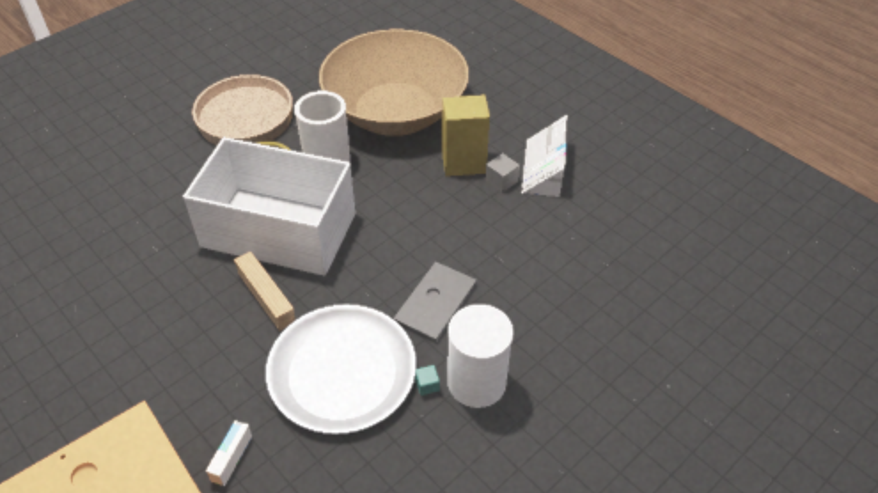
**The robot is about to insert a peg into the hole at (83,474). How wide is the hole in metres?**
approximately 0.021m

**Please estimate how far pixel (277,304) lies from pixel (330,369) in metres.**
approximately 0.086m

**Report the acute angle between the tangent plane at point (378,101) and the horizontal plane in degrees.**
approximately 0 degrees

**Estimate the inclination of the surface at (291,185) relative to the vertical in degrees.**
approximately 0 degrees

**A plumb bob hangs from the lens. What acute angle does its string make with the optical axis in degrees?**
approximately 41 degrees

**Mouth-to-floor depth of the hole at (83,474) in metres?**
approximately 0.005m

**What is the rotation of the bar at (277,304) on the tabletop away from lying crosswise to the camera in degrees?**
approximately 54 degrees

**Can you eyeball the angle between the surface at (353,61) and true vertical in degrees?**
approximately 33 degrees

